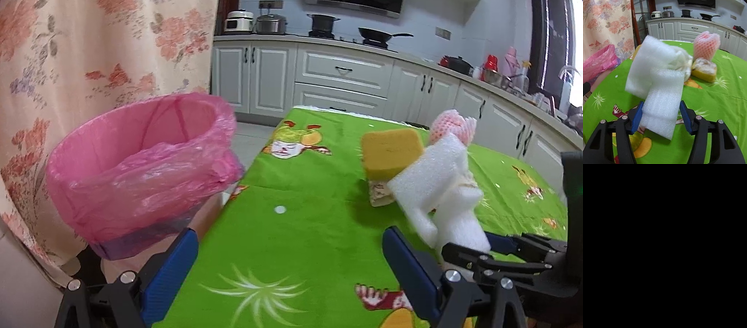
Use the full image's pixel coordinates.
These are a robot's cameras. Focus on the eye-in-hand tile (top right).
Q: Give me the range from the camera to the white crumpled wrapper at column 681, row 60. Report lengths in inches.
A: About 5.6 in.
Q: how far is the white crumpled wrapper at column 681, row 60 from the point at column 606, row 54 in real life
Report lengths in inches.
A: About 10.2 in.
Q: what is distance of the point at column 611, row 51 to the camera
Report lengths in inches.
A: About 9.4 in.
